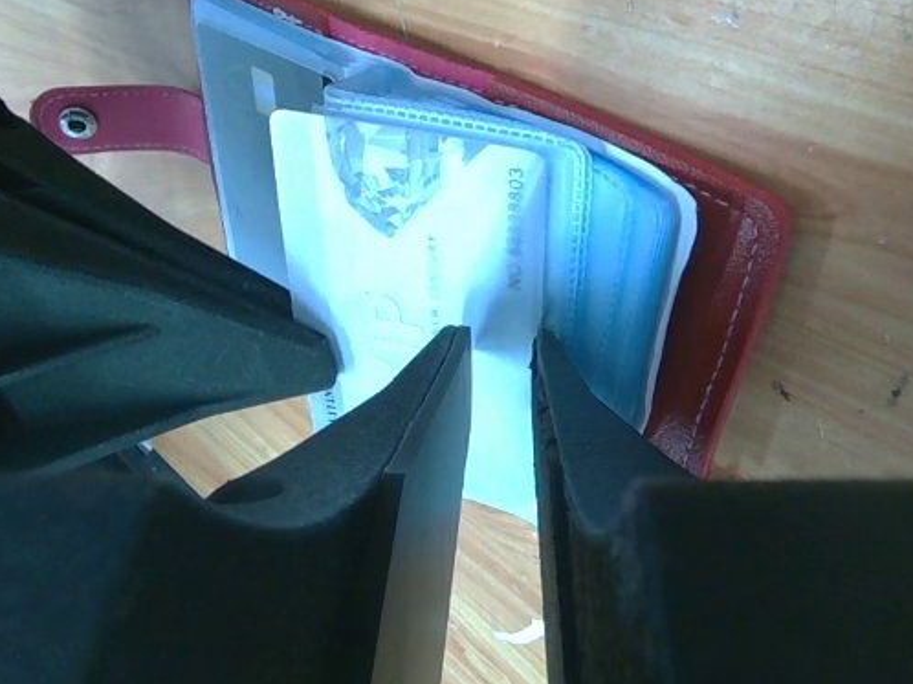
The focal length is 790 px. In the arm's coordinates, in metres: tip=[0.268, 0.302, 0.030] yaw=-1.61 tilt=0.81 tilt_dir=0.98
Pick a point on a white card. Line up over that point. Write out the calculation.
White card: pixel (402, 230)
Where the gripper would land: (509, 338)
Offset right in the picture ≈ -0.021 m
Offset up in the picture ≈ 0.019 m
Picture right, in the arm's axes = (cos(yaw), sin(yaw)) = (cos(-1.61), sin(-1.61)) = (-0.039, -0.999)
Picture up, in the arm's axes = (-sin(yaw), cos(yaw)) = (0.999, -0.039)
Move = offset right * picture right + offset up * picture up = -0.021 * (-0.039, -0.999) + 0.019 * (0.999, -0.039) = (0.020, 0.020) m
New position = tip + move = (0.268, 0.302) + (0.020, 0.020) = (0.288, 0.322) m
Distance to move = sqrt(0.020^2 + 0.020^2) = 0.028 m
Lined up to begin with (within 0.02 m)? 0.028 >= 0.02, so no
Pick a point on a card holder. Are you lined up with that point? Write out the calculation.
Card holder: pixel (730, 285)
Where the gripper would land: (509, 338)
Offset right in the picture ≈ 0.040 m
Offset up in the picture ≈ 0.025 m
Picture right, in the arm's axes = (cos(yaw), sin(yaw)) = (cos(-1.61), sin(-1.61)) = (-0.039, -0.999)
Picture up, in the arm's axes = (-sin(yaw), cos(yaw)) = (0.999, -0.039)
Move = offset right * picture right + offset up * picture up = 0.040 * (-0.039, -0.999) + 0.025 * (0.999, -0.039) = (0.023, -0.041) m
New position = tip + move = (0.268, 0.302) + (0.023, -0.041) = (0.291, 0.261) m
Distance to move = sqrt(0.023^2 + (-0.041)^2) = 0.047 m
Lined up (within 0.02 m)? 0.047 >= 0.02, so no
